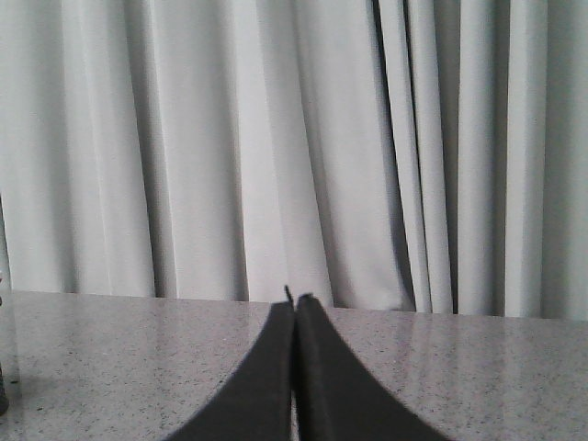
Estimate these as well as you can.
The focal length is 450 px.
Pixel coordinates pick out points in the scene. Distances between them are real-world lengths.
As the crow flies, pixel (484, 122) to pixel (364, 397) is 58.0 centimetres.
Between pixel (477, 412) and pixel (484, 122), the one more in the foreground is pixel (477, 412).
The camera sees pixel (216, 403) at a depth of 7.1 centimetres.
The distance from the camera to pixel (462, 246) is 60.7 centimetres.
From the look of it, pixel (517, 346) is 49.1 centimetres from the camera.
